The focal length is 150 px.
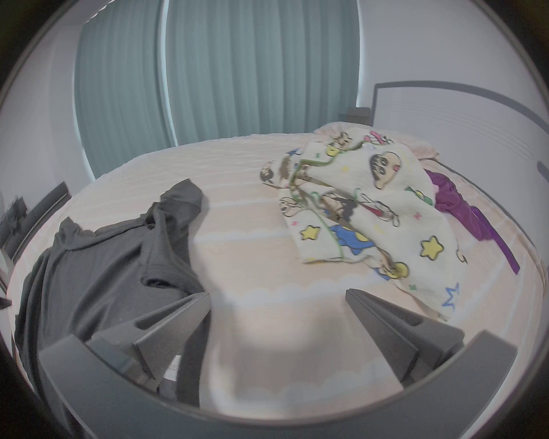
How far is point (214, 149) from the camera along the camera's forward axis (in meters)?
0.632

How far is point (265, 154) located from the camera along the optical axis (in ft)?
1.525

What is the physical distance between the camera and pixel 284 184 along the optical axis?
0.248 metres

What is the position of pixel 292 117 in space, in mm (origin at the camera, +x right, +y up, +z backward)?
(170, 939, -1182)

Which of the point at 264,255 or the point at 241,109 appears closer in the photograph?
the point at 264,255

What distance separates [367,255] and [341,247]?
0.028 metres

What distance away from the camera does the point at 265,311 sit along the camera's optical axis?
0.347ft

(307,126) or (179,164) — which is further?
(307,126)

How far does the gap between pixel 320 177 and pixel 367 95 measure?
1.470 meters

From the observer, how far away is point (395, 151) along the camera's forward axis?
144 mm

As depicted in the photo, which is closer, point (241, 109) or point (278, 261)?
point (278, 261)

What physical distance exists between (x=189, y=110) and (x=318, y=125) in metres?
1.234

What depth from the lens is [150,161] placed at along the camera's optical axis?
627mm

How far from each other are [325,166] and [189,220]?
0.631 ft

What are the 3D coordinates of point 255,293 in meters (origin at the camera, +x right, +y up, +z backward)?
(-0.016, -0.063, -0.118)

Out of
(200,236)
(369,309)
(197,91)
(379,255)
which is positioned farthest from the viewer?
(197,91)

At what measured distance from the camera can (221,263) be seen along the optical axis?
0.143m

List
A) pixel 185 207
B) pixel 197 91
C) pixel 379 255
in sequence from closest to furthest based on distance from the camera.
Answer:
pixel 379 255
pixel 185 207
pixel 197 91

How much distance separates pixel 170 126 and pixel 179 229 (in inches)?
61.43

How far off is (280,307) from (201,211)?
182 millimetres

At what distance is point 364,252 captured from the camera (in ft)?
0.411

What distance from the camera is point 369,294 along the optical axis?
0.245 feet

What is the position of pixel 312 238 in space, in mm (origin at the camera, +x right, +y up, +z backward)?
(41, -19, -150)
